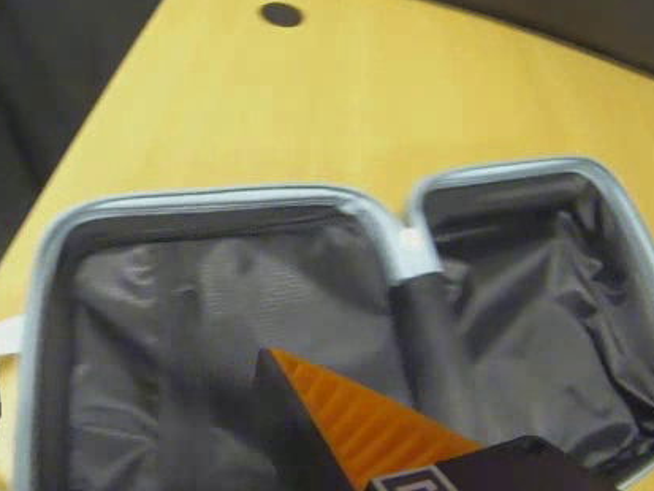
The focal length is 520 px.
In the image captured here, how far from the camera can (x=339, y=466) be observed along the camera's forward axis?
0.302ft

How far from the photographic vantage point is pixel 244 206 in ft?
0.99

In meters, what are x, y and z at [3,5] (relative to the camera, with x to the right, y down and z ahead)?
(-0.461, -0.406, 0.558)

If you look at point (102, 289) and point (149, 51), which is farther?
point (149, 51)

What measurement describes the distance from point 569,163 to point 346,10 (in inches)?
13.39

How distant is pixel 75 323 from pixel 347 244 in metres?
0.17

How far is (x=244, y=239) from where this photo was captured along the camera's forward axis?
0.31m

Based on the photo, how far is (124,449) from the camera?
233 mm

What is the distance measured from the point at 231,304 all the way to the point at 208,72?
0.924 ft

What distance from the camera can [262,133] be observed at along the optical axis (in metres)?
0.42

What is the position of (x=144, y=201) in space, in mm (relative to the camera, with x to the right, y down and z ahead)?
(-106, -28, 282)

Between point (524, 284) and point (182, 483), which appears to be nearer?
point (182, 483)

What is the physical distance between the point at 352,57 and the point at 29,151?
2.188ft

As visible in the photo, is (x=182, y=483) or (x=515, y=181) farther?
(x=515, y=181)

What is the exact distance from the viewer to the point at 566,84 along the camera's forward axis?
0.57 m

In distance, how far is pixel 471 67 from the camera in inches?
21.34

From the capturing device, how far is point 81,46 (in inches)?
26.42

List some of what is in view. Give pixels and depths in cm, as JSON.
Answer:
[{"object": "open suitcase", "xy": [228, 403], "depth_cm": 26.3}]
